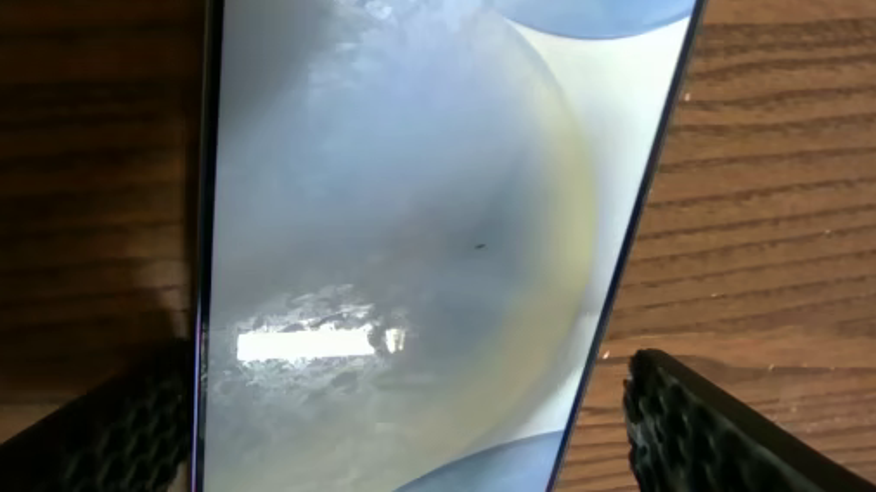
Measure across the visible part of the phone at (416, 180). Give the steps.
Real size: about 8.0 cm
Opposite edges: (201, 174), (646, 187)
Size in the image = sqrt((646 - 201)^2 + (187 - 174)^2) = 445 px
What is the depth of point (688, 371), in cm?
8.5
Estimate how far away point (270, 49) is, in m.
0.081
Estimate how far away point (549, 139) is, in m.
0.096
